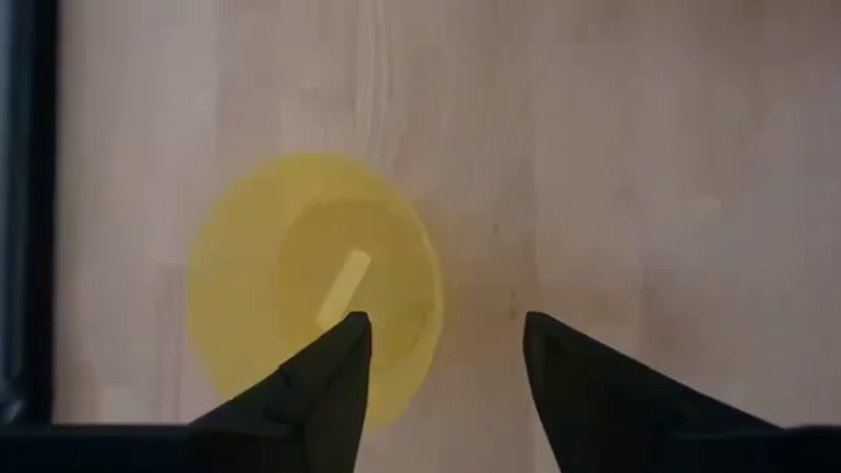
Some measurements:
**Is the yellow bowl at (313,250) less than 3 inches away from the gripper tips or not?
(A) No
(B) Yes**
(A)

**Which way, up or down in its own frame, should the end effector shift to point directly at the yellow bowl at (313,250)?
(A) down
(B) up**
(A)

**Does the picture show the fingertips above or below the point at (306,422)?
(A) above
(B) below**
(A)

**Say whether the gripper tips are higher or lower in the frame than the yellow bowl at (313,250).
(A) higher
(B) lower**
(B)

